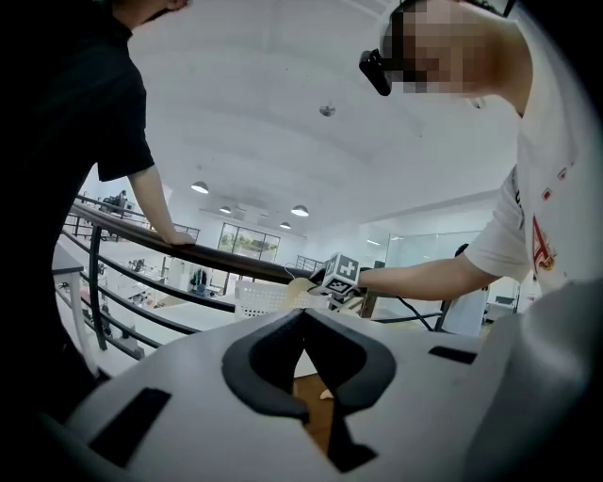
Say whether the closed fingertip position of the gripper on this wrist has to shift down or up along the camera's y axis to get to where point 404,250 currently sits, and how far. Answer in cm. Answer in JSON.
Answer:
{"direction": "down", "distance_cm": 25.0}

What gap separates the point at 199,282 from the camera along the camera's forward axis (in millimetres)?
6312

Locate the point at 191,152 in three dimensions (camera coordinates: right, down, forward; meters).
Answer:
(-3.548, -2.820, 3.452)

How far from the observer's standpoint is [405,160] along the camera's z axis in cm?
208.3

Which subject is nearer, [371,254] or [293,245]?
[371,254]

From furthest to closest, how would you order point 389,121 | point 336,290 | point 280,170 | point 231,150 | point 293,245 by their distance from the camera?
point 293,245 > point 280,170 > point 231,150 > point 389,121 > point 336,290

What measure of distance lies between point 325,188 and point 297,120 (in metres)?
2.537

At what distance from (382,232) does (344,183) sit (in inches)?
77.90

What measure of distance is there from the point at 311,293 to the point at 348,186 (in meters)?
4.165

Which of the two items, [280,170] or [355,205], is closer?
[355,205]

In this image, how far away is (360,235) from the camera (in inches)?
144.25

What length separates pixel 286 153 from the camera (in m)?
3.429

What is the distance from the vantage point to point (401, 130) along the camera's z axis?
189.7cm

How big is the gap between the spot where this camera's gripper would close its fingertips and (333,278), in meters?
0.218

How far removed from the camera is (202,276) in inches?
251.80

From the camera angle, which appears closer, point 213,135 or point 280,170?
point 213,135

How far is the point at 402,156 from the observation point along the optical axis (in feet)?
7.025

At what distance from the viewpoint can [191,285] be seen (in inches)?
242.33

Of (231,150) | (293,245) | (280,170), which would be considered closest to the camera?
(231,150)

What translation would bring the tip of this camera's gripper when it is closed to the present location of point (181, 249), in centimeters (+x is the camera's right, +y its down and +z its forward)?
(-49.7, -2.0, 36.4)

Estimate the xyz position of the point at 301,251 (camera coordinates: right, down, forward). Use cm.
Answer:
(-8.0, 50.9, 656.1)

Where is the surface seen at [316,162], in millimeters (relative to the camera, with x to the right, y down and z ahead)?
(359, -2120, 3553)

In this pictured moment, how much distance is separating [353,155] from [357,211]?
53.54 inches

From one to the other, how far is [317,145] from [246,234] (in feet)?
14.922

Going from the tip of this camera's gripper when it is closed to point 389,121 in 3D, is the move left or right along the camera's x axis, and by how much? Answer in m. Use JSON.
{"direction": "right", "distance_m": 1.520}

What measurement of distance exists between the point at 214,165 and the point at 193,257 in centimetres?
518.0

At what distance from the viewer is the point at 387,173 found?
2509 mm
